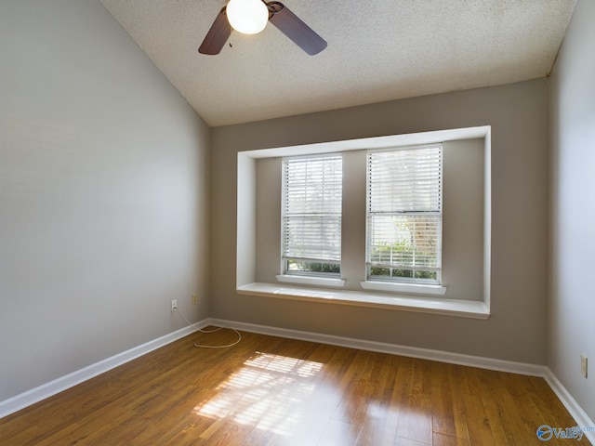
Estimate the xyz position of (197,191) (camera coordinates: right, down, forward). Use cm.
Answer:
(-122, -38, 376)

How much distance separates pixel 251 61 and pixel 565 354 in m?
3.52

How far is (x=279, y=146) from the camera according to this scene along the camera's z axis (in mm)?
3623

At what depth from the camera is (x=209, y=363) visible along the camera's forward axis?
284cm

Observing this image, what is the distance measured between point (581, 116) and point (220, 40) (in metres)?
2.40

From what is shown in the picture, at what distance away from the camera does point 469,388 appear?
2398mm

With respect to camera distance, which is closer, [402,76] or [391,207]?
[402,76]

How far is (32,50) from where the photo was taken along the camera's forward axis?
2199mm

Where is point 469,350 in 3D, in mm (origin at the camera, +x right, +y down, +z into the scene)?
(1569, 1163, 2812)

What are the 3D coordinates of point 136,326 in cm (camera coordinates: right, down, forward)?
(-155, 100, 298)

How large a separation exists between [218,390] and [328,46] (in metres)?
2.97

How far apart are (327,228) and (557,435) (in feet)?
8.65

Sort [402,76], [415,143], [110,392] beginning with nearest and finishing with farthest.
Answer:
[110,392], [402,76], [415,143]

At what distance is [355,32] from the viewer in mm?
2551

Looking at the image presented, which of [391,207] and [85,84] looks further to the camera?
[391,207]

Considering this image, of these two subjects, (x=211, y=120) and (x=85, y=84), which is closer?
(x=85, y=84)

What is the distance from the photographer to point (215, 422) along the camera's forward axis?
1.98 m

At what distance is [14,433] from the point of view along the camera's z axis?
186cm

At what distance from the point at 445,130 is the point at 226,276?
2929mm

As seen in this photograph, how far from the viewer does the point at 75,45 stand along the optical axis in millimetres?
2473

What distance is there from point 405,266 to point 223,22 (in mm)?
2833

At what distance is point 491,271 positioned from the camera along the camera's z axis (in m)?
2.73

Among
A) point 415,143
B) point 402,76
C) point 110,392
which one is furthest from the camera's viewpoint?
point 415,143
